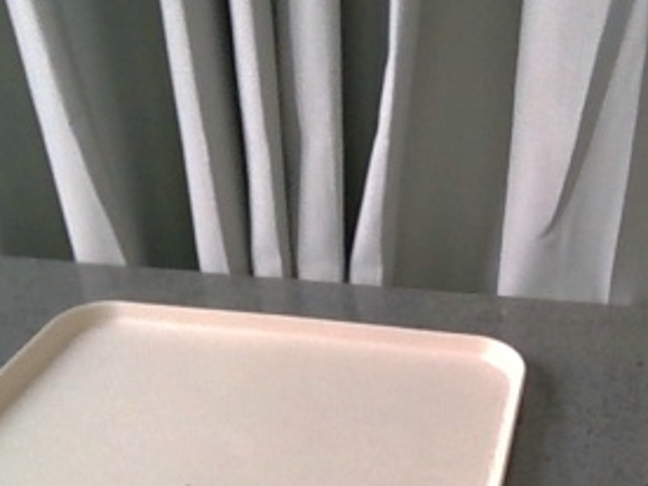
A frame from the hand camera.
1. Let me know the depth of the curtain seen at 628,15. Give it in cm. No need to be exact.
about 51 cm
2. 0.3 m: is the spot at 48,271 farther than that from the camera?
yes
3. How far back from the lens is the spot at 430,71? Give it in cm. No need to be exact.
about 59 cm
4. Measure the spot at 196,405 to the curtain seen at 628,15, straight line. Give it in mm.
about 327 mm
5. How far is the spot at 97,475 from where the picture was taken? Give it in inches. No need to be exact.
about 20 in
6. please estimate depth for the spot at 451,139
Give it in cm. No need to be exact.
about 62 cm
